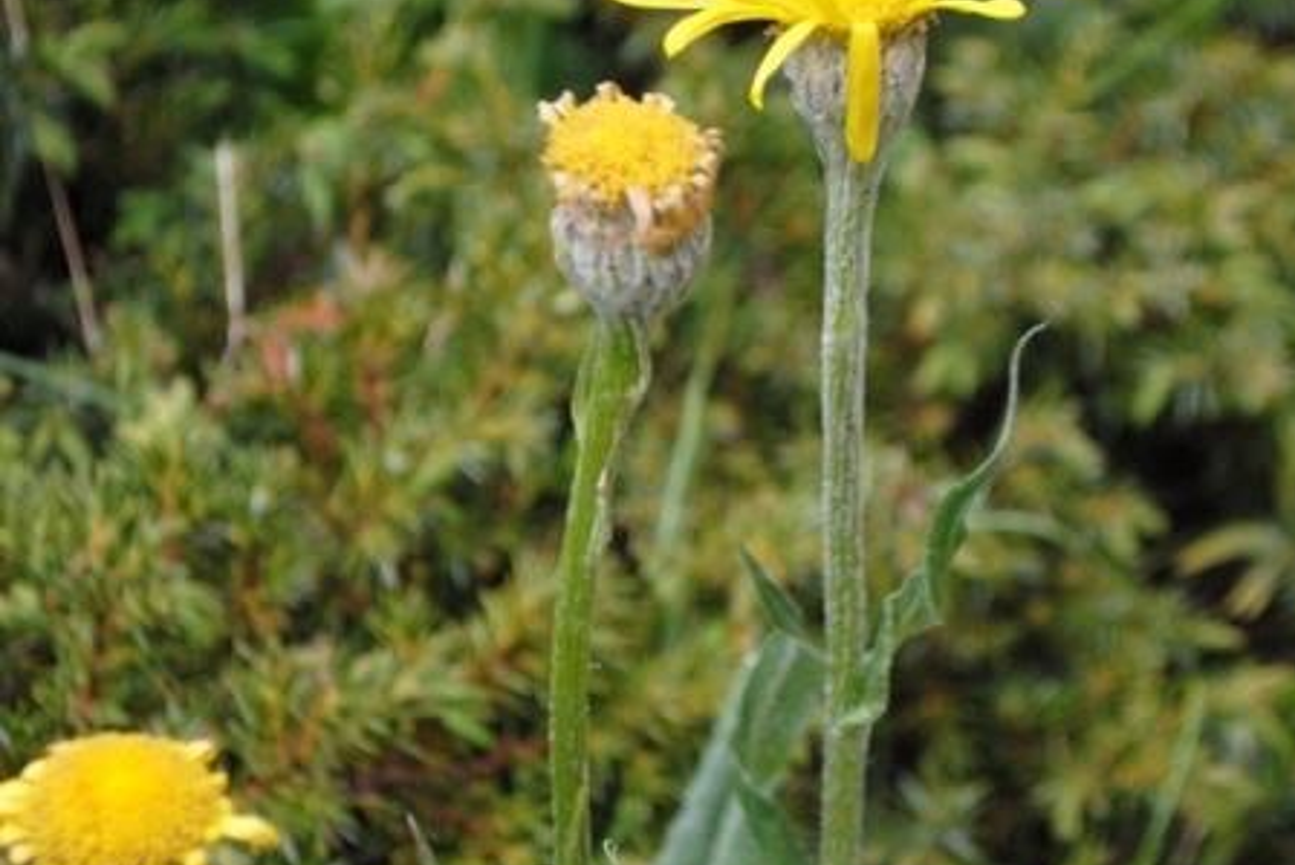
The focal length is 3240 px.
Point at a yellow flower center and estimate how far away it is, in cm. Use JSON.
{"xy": [122, 808], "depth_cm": 30.3}
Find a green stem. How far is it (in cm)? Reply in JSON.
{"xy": [836, 762], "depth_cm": 34.5}
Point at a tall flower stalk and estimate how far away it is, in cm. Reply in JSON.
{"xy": [851, 128], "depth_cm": 31.9}
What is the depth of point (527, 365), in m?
0.475
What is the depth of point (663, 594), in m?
0.462
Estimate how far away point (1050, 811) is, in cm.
48.2
